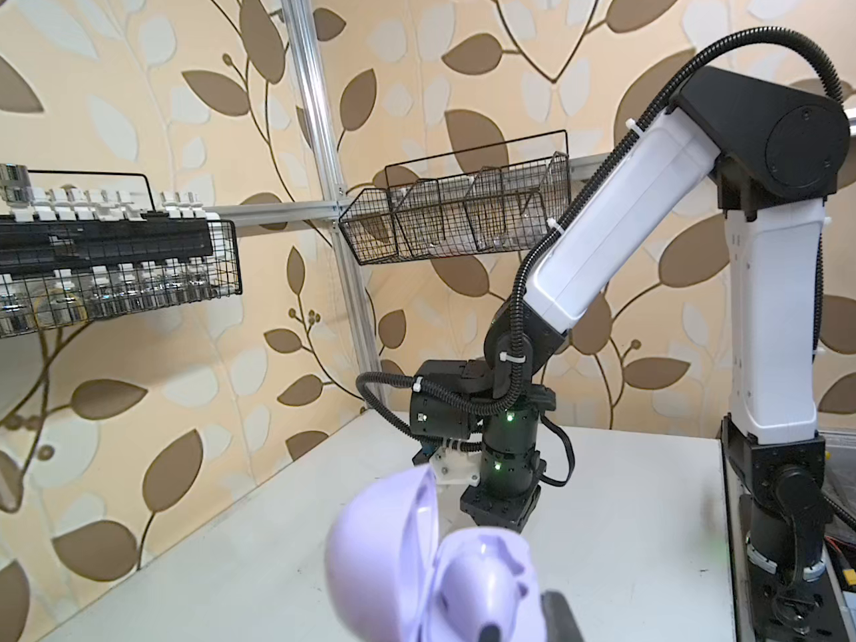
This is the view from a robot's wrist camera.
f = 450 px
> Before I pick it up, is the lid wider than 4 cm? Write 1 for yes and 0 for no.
0
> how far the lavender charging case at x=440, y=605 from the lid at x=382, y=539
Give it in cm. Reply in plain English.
Around 1.4 cm, point to point.
